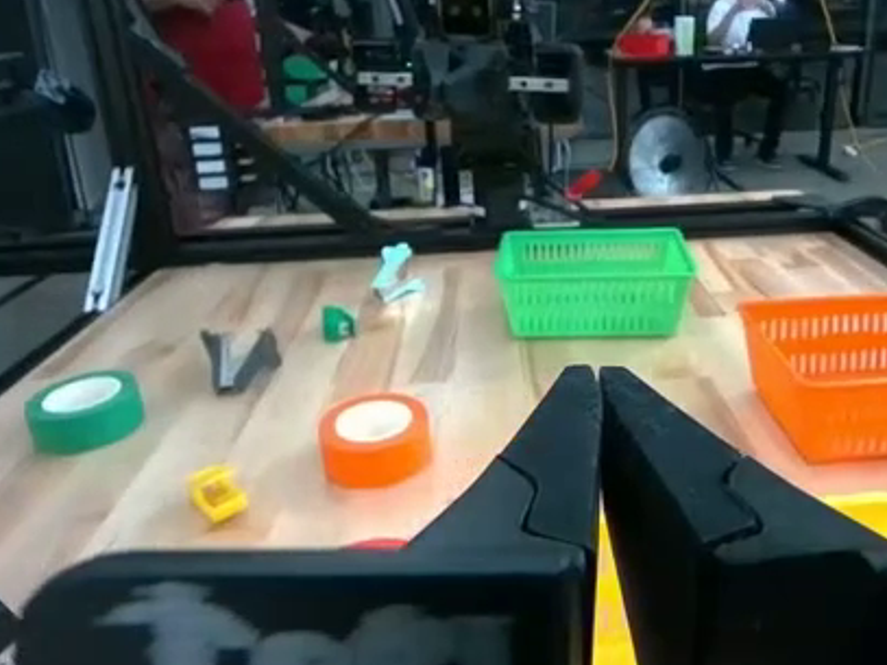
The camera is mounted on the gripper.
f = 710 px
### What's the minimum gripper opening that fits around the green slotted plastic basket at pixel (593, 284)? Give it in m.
0.139 meters

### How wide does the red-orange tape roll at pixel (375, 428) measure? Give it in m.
0.058 meters

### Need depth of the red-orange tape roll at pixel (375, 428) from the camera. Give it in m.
0.405 meters

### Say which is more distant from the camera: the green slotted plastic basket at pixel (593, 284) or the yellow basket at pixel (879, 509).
the green slotted plastic basket

